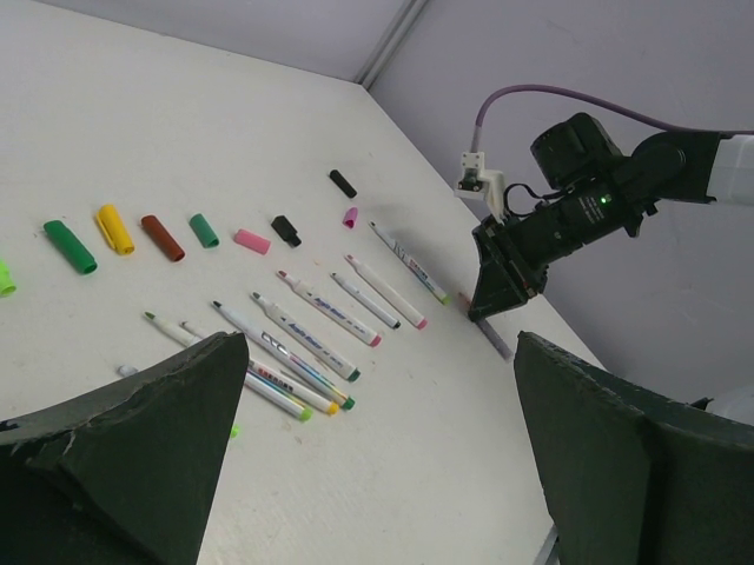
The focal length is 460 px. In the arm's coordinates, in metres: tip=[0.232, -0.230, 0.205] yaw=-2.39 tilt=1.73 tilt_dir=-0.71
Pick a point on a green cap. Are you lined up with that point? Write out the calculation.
Green cap: at (61, 236)
Going straight down, the gripper lands at: (184, 537)
Error right in the image ≈ -0.144 m
Error up in the image ≈ 0.154 m
Image right, in the arm's axes = (cos(yaw), sin(yaw)) = (cos(-2.39), sin(-2.39)) = (-0.731, -0.683)
Image up, in the arm's axes = (-sin(yaw), cos(yaw)) = (0.683, -0.731)
Move = error right × image right + error up × image up = -0.144 × (-0.731, -0.683) + 0.154 × (0.683, -0.731) = (0.210, -0.014) m
Goal = tip + move = (0.232, -0.230) + (0.210, -0.014) = (0.442, -0.244) m
Length of the move = √(0.210² + (-0.014)²) = 0.210 m
Lined up (within 0.02 m)? 0.210 ≥ 0.02, so no
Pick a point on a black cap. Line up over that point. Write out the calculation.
Black cap: at (284, 228)
Going straight down, the gripper lands at: (184, 537)
Error right in the image ≈ -0.003 m
Error up in the image ≈ 0.281 m
Image right, in the arm's axes = (cos(yaw), sin(yaw)) = (cos(-2.39), sin(-2.39)) = (-0.731, -0.683)
Image up, in the arm's axes = (-sin(yaw), cos(yaw)) = (0.683, -0.731)
Move = error right × image right + error up × image up = -0.003 × (-0.731, -0.683) + 0.281 × (0.683, -0.731) = (0.194, -0.203) m
Goal = tip + move = (0.232, -0.230) + (0.194, -0.203) = (0.426, -0.433) m
Length of the move = √(0.194² + (-0.203)²) = 0.281 m
Already lined up (within 0.02 m)? 0.281 ≥ 0.02, so no
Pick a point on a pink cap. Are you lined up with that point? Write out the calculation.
Pink cap: at (244, 238)
Going straight down, the gripper lands at: (184, 537)
Error right in the image ≈ -0.034 m (measured in the arm's xy plane; from this camera angle, the point appears right of the landing spot)
Error up in the image ≈ 0.242 m
Image right, in the arm's axes = (cos(yaw), sin(yaw)) = (cos(-2.39), sin(-2.39)) = (-0.731, -0.683)
Image up, in the arm's axes = (-sin(yaw), cos(yaw)) = (0.683, -0.731)
Move = error right × image right + error up × image up = -0.034 × (-0.731, -0.683) + 0.242 × (0.683, -0.731) = (0.190, -0.154) m
Goal = tip + move = (0.232, -0.230) + (0.190, -0.154) = (0.422, -0.384) m
Length of the move = √(0.190² + (-0.154)²) = 0.245 m
Lined up (within 0.02 m)? 0.245 ≥ 0.02, so no
